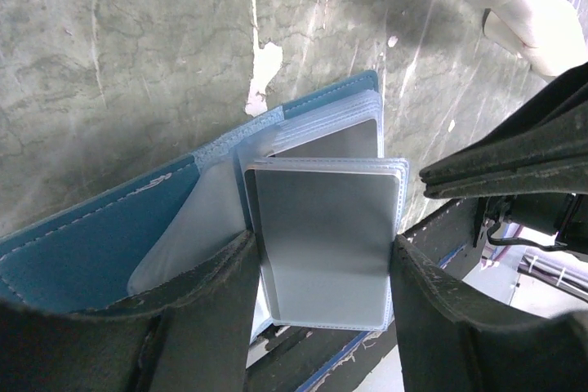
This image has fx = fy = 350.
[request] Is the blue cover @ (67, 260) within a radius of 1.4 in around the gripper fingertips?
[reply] No.
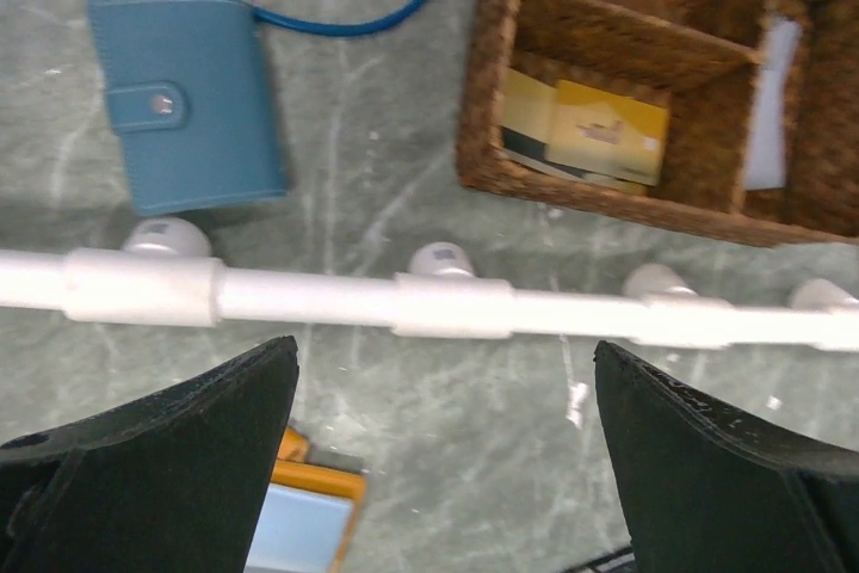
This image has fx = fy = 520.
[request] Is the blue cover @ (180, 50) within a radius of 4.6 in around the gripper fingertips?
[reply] No.
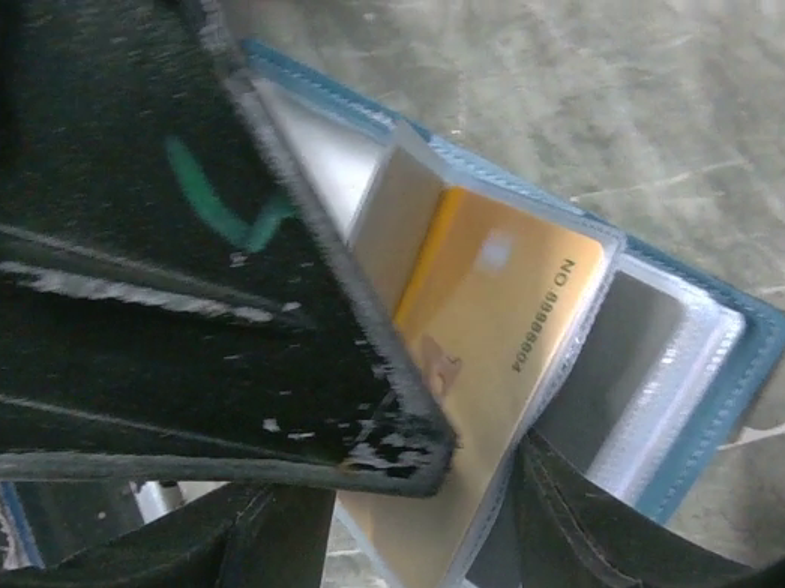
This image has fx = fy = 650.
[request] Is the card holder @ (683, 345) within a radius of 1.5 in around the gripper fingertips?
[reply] No.
